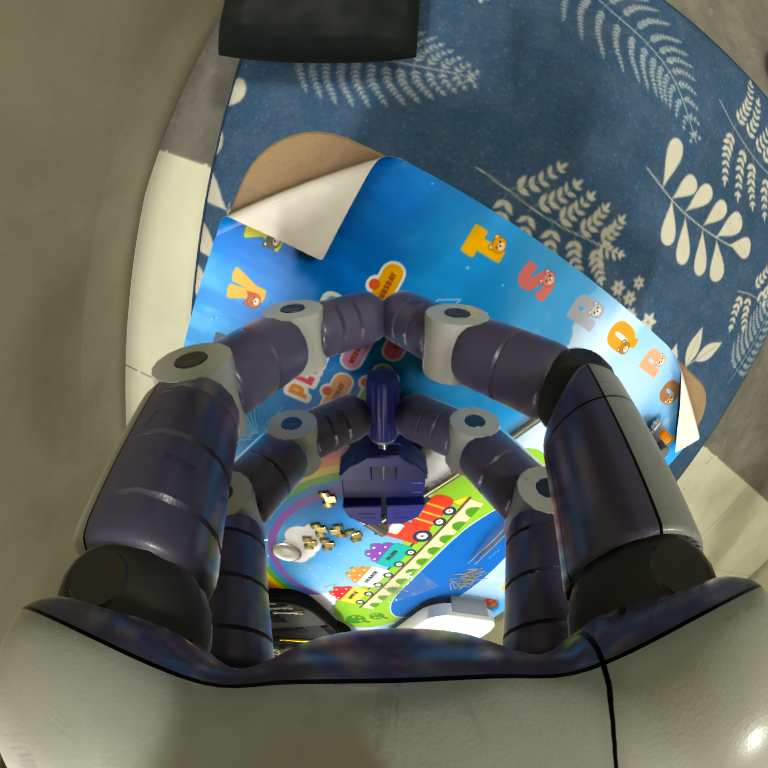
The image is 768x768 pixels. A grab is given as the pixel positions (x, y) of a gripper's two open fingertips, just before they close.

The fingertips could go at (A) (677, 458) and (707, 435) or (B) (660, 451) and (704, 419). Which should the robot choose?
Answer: B

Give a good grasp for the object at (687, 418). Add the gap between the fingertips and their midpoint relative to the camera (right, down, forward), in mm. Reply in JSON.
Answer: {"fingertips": [[665, 421], [695, 400]], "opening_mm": 34, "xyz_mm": [245, 22, 253]}

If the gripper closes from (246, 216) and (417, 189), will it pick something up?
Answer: No

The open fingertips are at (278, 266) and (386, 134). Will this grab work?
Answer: Yes

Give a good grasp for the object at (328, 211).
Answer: [[293, 165], [332, 272]]

